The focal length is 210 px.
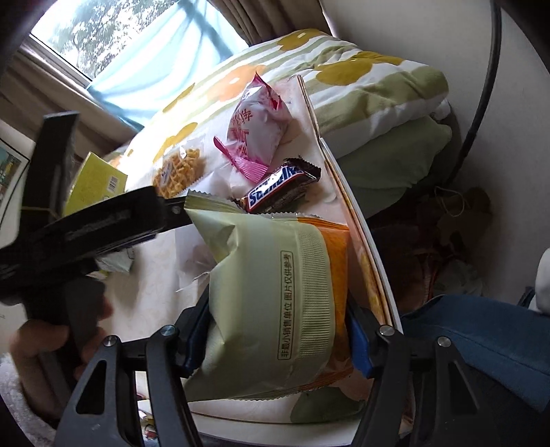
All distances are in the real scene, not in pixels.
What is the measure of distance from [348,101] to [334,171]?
35.3 centimetres

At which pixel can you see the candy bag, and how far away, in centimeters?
[258, 127], 18.1 centimeters

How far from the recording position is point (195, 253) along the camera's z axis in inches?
6.54

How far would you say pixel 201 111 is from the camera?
73.6cm

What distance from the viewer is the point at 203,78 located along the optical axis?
33.75 inches

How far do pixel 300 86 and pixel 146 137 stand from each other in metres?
1.108

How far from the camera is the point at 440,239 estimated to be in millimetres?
477

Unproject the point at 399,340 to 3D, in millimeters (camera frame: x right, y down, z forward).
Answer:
(48, 41, 64)

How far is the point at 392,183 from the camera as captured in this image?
461mm

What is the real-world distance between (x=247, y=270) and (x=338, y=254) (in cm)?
4.3

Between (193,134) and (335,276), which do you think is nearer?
(335,276)

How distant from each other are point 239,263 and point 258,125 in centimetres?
15.3

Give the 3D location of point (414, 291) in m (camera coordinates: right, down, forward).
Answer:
(0.381, 0.153, 0.475)

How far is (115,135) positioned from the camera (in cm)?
117.0

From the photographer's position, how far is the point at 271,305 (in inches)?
2.97

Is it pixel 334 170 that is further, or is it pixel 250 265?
pixel 334 170

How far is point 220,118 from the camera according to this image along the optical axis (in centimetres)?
28.7

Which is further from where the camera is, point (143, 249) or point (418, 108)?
point (418, 108)
